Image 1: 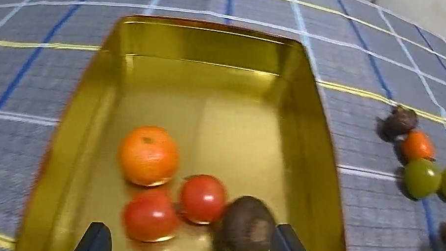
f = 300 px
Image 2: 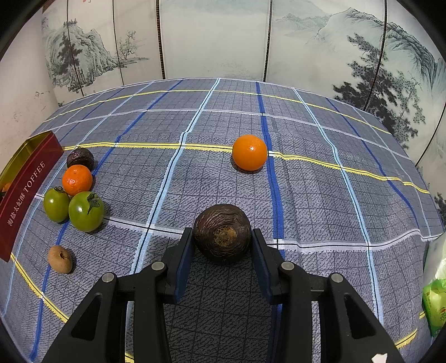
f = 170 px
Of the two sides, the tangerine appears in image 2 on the left.
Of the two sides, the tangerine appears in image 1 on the left.
